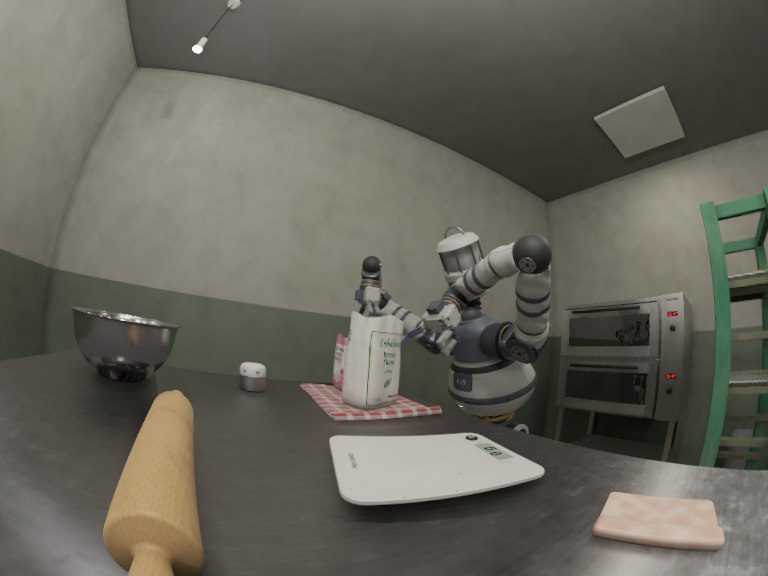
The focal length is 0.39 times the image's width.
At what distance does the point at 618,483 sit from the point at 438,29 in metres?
1.895

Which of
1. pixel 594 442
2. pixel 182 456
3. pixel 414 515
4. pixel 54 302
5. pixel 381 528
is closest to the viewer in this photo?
pixel 182 456

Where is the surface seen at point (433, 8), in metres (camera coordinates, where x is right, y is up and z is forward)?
(0.254, 1.436, 1.042)

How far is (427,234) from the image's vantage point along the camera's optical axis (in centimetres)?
210.2

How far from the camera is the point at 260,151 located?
161.1cm

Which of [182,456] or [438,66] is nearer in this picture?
[182,456]

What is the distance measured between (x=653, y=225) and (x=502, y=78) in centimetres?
182.2

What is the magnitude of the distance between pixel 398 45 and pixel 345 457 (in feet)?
6.243

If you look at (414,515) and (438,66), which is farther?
(438,66)

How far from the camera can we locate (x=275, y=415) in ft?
1.495

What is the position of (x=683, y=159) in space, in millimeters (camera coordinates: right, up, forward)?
(2619, 1124, 1483)

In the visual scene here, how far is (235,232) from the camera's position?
4.957 ft

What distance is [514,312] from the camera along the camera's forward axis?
2.454 meters

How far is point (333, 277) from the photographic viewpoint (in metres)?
1.751

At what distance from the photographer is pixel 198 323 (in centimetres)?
136.7

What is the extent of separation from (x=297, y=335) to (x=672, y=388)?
2233mm

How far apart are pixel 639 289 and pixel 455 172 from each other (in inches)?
75.96

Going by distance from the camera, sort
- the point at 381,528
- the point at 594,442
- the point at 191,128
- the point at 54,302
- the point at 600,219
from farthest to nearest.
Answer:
the point at 600,219 → the point at 594,442 → the point at 191,128 → the point at 54,302 → the point at 381,528

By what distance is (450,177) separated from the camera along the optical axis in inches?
89.92

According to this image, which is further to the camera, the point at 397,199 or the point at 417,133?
the point at 417,133

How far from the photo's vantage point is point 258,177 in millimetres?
1595

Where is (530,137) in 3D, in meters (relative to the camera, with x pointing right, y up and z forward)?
(1.168, 1.200, 1.975)

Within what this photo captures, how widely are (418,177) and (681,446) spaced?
3059 millimetres
